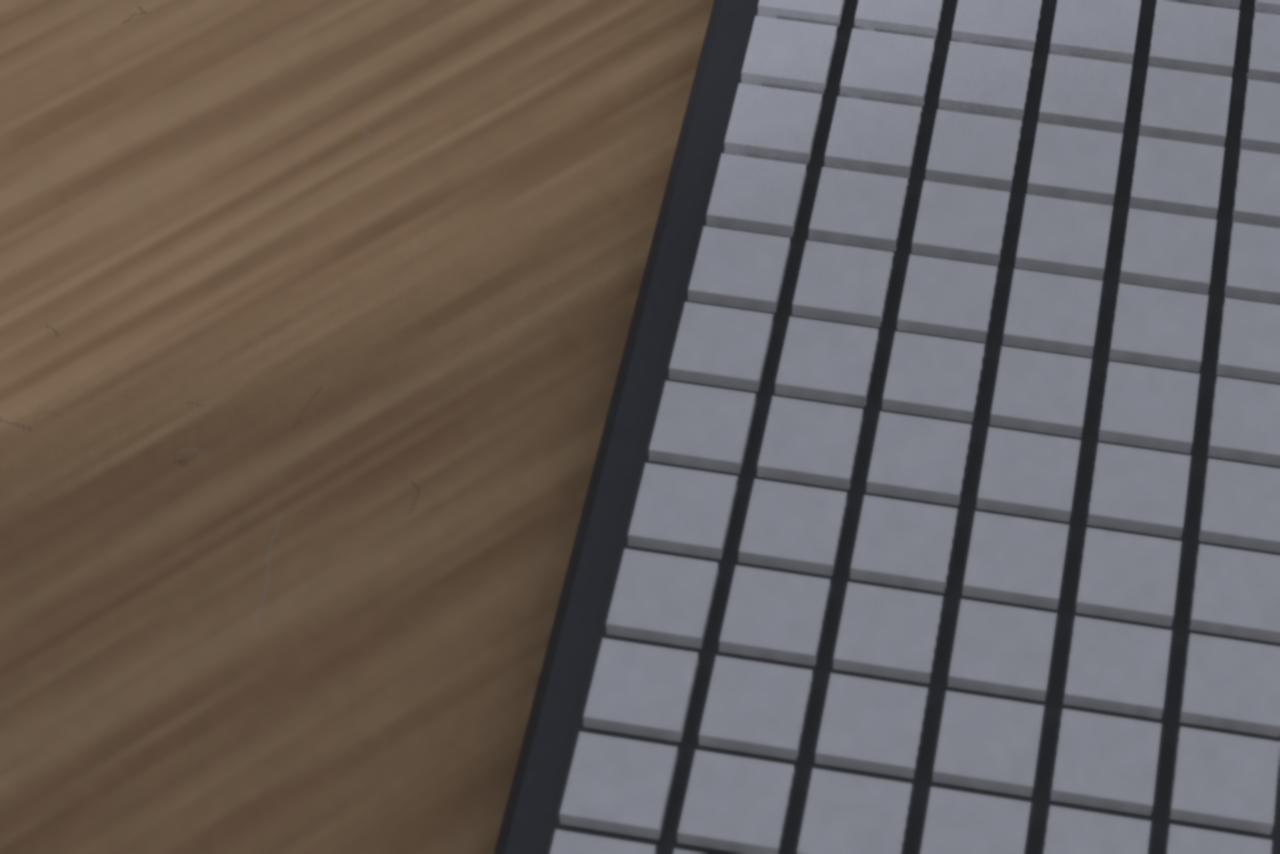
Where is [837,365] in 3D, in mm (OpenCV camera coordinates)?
(35, -11, 584)

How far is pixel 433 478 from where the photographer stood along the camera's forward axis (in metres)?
0.589

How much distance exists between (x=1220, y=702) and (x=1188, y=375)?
0.070m

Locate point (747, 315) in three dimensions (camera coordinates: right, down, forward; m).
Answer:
(0.019, -0.020, 0.591)

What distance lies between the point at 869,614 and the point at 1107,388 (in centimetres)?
6.6

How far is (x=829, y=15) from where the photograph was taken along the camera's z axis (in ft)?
2.106

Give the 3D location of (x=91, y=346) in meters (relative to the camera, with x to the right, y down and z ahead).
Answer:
(-0.101, -0.015, 0.610)

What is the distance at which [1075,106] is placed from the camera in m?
0.625

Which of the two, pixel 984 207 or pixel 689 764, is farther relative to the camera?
pixel 984 207

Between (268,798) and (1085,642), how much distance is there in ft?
0.449

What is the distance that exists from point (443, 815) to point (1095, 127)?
18.7 centimetres

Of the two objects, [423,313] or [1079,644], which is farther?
[423,313]

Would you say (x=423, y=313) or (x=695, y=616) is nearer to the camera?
(x=695, y=616)

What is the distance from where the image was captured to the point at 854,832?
1.710 ft

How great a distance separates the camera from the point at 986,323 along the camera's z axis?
590mm

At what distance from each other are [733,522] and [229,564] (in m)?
0.089

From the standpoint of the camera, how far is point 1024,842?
520 mm

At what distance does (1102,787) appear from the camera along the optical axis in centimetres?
52.7

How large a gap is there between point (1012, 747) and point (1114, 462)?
0.063m

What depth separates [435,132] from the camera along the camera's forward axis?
2.117ft

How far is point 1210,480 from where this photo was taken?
56.7cm
